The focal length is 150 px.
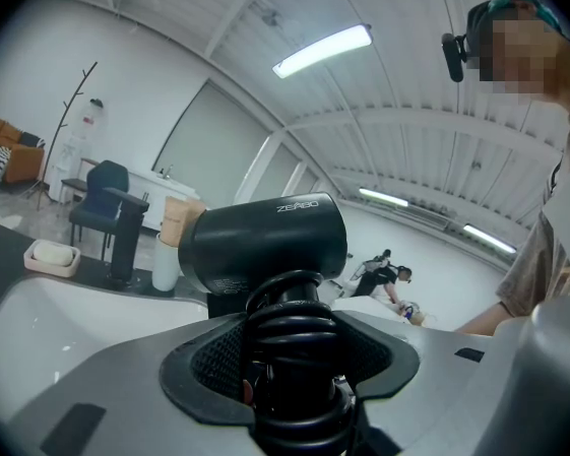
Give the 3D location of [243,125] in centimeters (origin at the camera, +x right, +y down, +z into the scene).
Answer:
(-78.2, -193.2, 257.2)

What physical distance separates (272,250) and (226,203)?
307.9cm

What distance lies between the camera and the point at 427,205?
2.778 meters

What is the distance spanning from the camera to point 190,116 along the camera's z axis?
6.476 feet

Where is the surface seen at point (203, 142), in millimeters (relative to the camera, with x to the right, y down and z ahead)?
(-1368, -1453, 2273)

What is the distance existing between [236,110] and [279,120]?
2.759 ft

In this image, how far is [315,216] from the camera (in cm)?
10.4

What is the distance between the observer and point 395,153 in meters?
2.163

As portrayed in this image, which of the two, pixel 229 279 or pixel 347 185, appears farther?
pixel 347 185

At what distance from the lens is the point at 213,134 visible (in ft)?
7.630

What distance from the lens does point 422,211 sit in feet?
9.389

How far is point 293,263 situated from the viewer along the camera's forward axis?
0.339ft

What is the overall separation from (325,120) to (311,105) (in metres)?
0.381

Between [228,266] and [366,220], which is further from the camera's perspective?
[366,220]

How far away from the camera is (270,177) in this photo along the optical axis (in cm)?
329.6

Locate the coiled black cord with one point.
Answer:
(289, 329)

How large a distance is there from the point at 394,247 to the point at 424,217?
1.101 metres

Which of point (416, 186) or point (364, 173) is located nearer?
point (416, 186)
